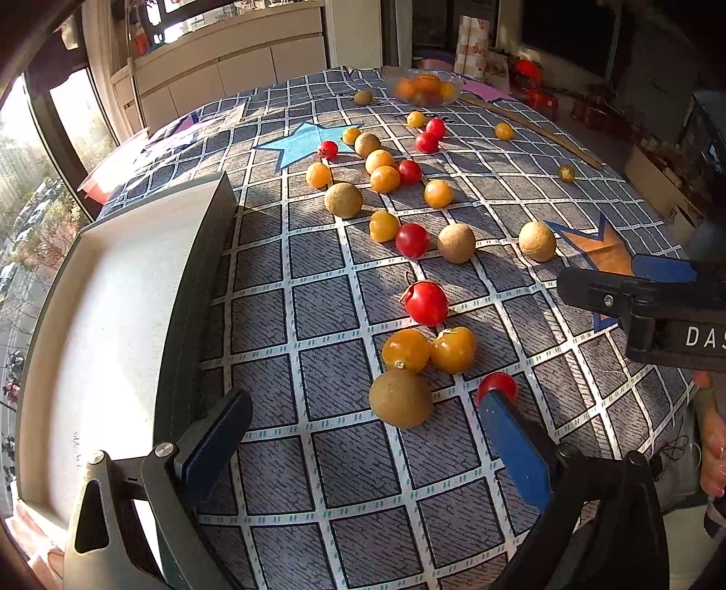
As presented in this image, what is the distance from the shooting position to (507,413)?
0.083 meters

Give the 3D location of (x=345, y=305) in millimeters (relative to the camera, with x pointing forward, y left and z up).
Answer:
(157, 11, 3)

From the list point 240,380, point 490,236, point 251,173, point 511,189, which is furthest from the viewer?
point 251,173

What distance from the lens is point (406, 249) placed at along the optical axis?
0.535 ft

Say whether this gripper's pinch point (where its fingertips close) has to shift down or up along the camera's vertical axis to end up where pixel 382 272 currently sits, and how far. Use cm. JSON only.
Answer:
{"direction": "up", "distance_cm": 5.7}

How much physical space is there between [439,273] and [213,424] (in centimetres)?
14.2

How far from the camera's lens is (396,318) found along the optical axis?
0.151 metres

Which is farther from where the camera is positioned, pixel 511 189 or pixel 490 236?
pixel 511 189

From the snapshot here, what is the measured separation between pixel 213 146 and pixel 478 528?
457mm

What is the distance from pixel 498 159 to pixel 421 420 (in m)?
0.270

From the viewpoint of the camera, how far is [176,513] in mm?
40

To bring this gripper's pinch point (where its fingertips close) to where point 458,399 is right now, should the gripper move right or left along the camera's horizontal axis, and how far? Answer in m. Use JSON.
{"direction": "right", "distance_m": 0.045}

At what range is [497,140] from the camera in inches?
10.67

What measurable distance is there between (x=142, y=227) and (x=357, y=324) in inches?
9.39

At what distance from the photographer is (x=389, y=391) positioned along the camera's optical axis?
11.1 centimetres

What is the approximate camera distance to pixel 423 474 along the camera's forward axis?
4.26 inches

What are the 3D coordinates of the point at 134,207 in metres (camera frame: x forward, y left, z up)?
(0.186, 0.221, 0.098)

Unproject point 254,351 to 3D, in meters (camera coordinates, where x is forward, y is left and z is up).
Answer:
(0.143, 0.061, -0.022)

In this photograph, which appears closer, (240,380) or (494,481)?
(494,481)

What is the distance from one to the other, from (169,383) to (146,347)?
0.209 feet

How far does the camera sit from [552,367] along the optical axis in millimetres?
128

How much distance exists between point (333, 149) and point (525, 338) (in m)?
0.228

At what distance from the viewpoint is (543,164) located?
24.6 centimetres

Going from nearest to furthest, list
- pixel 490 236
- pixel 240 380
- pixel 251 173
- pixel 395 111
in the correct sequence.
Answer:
1. pixel 240 380
2. pixel 490 236
3. pixel 251 173
4. pixel 395 111

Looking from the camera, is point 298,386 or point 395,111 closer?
point 298,386

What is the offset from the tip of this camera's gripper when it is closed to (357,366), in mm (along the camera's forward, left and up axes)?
(7, 4, 7)

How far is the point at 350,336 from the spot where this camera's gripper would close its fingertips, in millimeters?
28
